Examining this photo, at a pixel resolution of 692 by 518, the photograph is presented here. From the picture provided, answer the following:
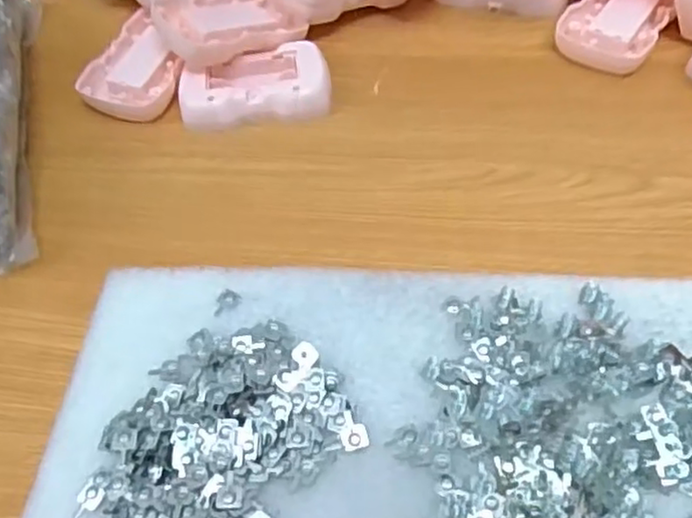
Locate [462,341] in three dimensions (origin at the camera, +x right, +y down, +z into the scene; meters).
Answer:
(0.050, 0.036, 0.303)

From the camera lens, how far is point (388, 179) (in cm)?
37.5

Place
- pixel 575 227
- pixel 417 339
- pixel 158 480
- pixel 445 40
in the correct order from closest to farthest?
pixel 158 480
pixel 417 339
pixel 575 227
pixel 445 40

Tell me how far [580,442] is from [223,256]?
0.610 ft

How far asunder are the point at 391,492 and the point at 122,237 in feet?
0.62

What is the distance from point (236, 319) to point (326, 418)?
2.53 inches

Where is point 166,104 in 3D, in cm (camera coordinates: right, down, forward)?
(-10.4, -9.0, 40.9)

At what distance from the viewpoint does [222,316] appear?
319 millimetres

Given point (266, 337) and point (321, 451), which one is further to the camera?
point (266, 337)

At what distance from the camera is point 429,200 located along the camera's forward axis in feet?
1.20

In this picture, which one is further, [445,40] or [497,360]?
[445,40]

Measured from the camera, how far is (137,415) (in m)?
0.29

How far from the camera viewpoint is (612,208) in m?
0.35

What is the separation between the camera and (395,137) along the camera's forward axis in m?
0.39

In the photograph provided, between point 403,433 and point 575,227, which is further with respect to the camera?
point 575,227

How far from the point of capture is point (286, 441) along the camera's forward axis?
278mm

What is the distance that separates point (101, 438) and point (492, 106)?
0.27 m

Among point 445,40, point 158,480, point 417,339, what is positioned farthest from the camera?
point 445,40

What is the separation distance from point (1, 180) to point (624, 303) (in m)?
0.30

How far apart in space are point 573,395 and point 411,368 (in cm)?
6.6

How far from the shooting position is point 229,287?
32.9cm

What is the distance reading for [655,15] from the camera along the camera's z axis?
42.7cm

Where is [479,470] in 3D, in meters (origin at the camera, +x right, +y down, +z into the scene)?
(0.051, 0.080, 0.267)
